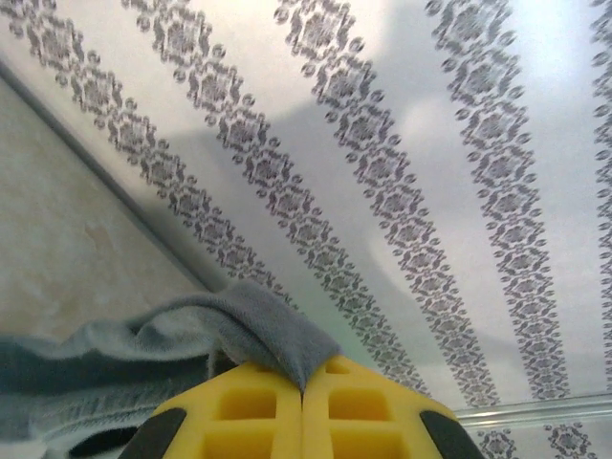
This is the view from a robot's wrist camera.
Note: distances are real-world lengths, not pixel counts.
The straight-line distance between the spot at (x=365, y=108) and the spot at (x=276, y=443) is 16 inches.
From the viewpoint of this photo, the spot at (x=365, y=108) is 17 inches away.
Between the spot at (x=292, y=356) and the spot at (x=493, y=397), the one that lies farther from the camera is the spot at (x=493, y=397).
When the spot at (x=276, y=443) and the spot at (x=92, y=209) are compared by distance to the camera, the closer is the spot at (x=276, y=443).
